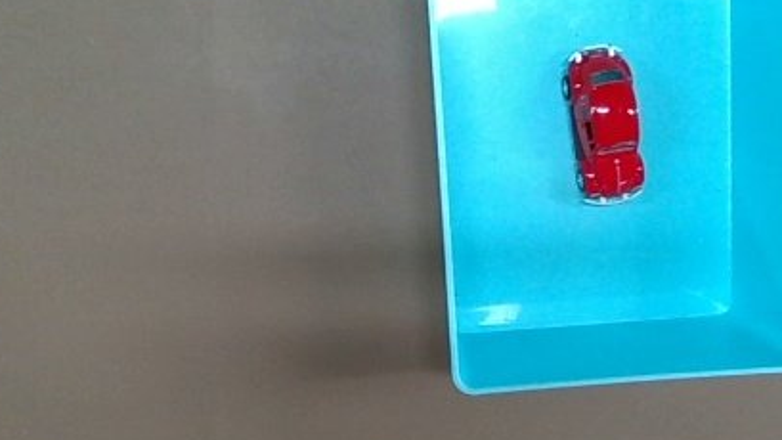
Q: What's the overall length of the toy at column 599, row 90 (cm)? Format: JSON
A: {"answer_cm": 11.4}
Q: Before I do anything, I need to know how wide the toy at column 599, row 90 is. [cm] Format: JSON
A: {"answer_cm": 4.6}
